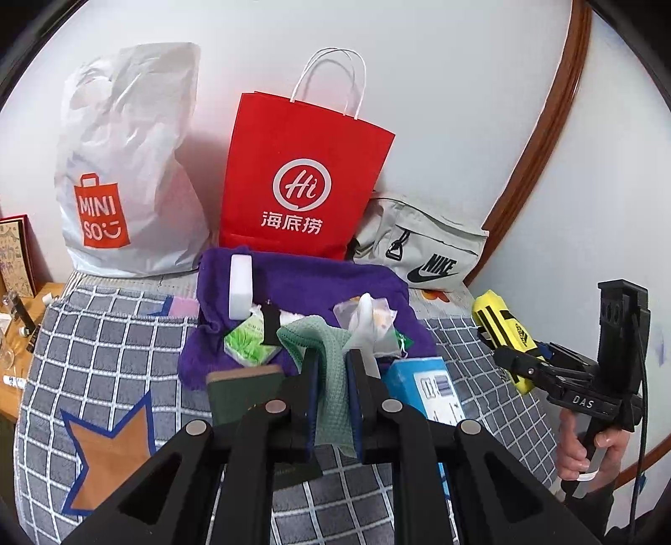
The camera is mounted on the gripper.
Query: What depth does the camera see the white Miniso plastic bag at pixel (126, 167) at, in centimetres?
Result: 18.6 cm.
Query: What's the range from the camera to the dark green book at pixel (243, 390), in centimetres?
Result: 21.5 cm.
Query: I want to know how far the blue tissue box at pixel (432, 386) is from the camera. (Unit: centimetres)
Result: 29.5 cm.
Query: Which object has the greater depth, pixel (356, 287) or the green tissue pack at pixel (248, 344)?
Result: Pixel (356, 287).
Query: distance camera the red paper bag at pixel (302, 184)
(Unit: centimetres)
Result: 35.2 cm.
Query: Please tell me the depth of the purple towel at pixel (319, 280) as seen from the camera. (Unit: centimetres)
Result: 45.0 cm.
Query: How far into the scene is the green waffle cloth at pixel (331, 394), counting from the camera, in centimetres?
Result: 11.4 cm.
